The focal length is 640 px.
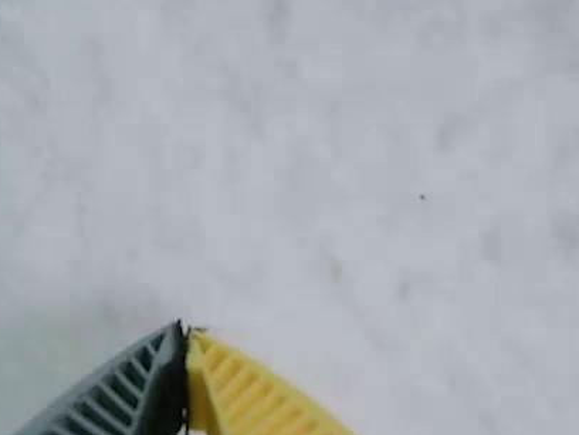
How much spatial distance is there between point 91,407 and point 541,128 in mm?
114

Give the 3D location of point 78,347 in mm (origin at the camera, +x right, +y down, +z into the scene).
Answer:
(-47, 29, 139)

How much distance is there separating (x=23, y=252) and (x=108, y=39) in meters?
0.055

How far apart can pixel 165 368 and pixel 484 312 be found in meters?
0.072

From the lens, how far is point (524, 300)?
144 millimetres

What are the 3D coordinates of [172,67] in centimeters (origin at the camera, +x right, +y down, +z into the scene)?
(-2.8, -3.6, 15.2)

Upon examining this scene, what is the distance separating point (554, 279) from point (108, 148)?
0.104 m

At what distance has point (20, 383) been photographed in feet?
0.449

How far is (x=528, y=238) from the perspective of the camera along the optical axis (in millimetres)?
146

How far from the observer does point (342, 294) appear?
0.143 m

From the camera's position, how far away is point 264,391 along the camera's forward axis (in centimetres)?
11.0

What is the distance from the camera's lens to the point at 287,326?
0.464ft

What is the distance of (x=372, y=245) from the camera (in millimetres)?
145

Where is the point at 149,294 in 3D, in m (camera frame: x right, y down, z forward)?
(-0.031, 0.017, 0.142)

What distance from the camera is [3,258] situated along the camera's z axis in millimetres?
142

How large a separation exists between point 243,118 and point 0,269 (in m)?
0.066

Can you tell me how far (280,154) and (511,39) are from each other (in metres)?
0.059

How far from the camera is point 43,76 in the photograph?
15.0 centimetres
